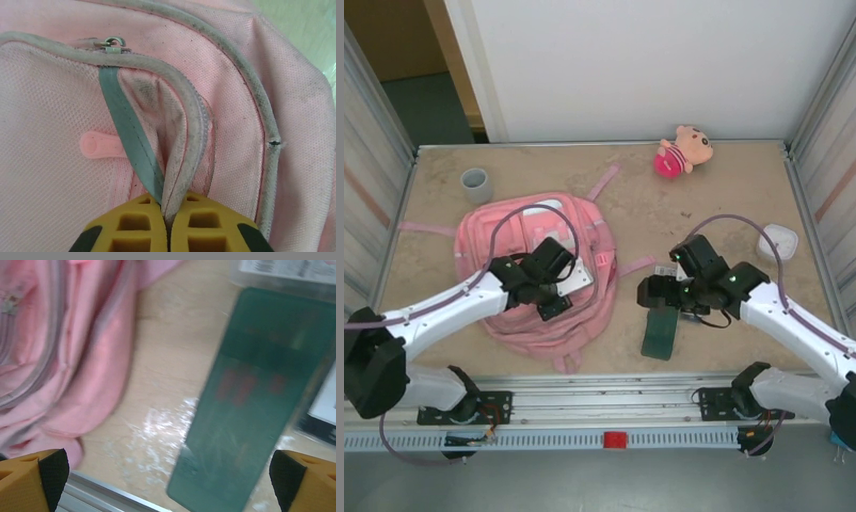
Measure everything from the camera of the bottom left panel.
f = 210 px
Query: Seen from my wrist camera, is the student bag at pixel x=79, y=339 above or below my line, and how far?
A. down: 1.0 inches
B. up: 1.0 inches
Result: B.
Query: From the fingertips, how far forward (along the gripper axis) is the student bag at pixel x=79, y=339?
A. 4.7 inches
B. 9.1 inches
Result: A.
Query: Give the lateral move that would center the gripper on the case at pixel x=252, y=406.
A. left: 2.6 inches
B. right: 2.6 inches
Result: B.
Query: Identify whether the student bag at pixel x=79, y=339 is left or right of the gripper in the image.
A. left
B. right
Result: A.
